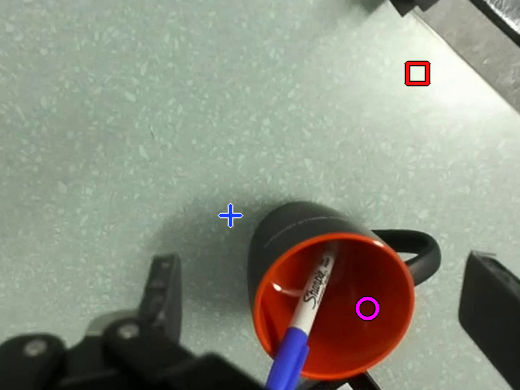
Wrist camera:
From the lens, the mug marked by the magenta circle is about 33.4 centimetres away.
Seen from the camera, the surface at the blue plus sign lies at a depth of 36.4 centimetres.
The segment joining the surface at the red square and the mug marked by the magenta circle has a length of 15.5 centimetres.
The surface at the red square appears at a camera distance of 35.6 centimetres.
